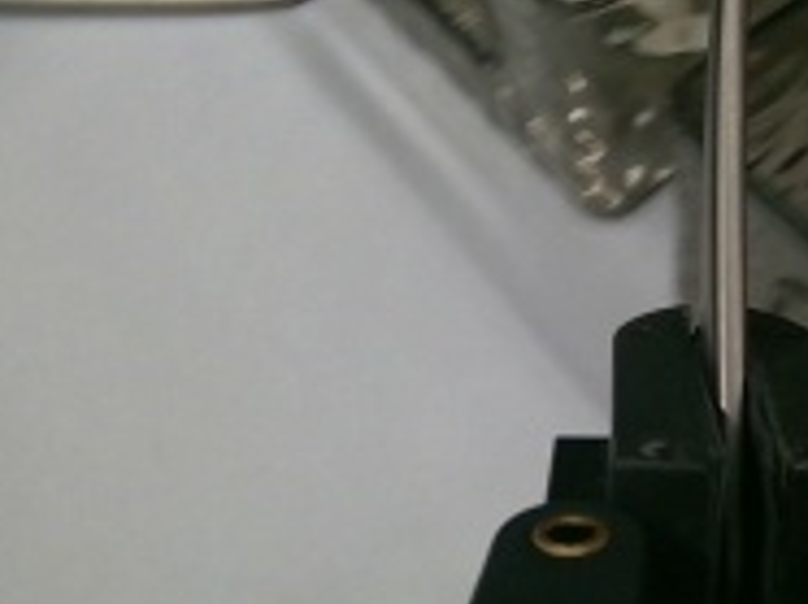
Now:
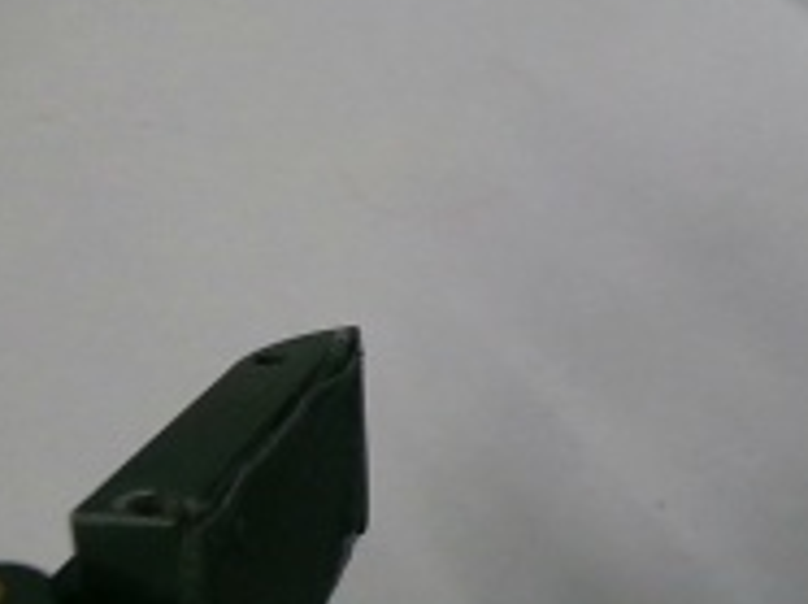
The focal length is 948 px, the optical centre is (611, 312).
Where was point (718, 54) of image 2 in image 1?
[445, 352]
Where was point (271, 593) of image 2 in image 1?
on the gripper
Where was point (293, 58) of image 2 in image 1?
[132, 316]
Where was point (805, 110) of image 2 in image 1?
[495, 414]
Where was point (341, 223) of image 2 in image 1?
[145, 479]
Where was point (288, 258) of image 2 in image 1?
[105, 506]
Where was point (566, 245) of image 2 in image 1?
[301, 518]
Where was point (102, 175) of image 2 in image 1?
out of view
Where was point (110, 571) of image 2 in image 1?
on the gripper
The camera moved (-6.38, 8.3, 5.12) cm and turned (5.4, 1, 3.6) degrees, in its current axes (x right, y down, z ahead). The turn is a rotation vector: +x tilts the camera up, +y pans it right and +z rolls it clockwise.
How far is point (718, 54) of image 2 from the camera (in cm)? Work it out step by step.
Match in image 1: (445, 352)
Lens distortion: small
With the camera's turn undone = (445, 352) rotated by (-5.4, -1, -3.6) degrees = (432, 453)
Parallax in y = 453 − 54 = 399 px
Pixels from centre = 453 − 312 = 141 px
Depth = (focal length × move down − pixels from centre × move ahead) / parallax = (948 × 8.3 − 141 × 5.12) / 399 = (7868.4 − 721.92) / 399 = 7146.48 / 399 = 17.9 cm
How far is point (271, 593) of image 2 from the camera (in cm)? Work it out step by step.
Match in image 1: it moves with the camera, so can't triangulate
Depth by eye ≈ 7.2 cm
